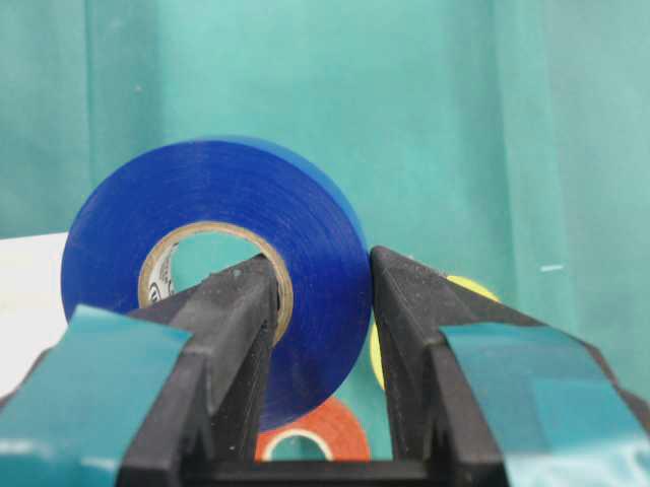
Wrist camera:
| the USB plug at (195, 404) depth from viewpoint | not in view |
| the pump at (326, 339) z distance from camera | not in frame |
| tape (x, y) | (218, 249) |
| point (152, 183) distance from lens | 14.4 cm |
